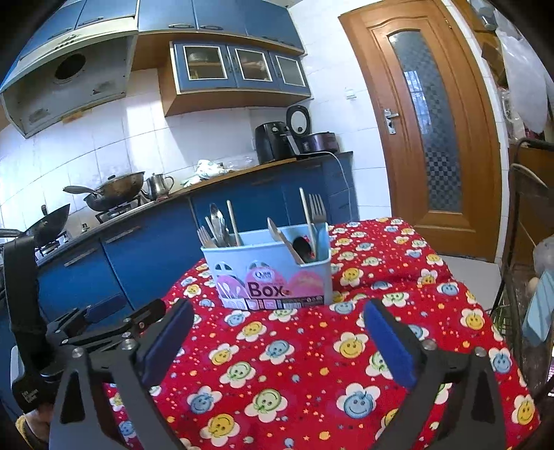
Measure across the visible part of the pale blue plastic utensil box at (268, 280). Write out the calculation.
Physical size ~ 12.6 cm
Opposite edges: (263, 229), (271, 309)
Size in pixels = sqrt((271 - 263)**2 + (309 - 229)**2) = 80 px
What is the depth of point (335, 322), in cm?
25.2
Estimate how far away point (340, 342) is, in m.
0.218
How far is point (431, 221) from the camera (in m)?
1.180
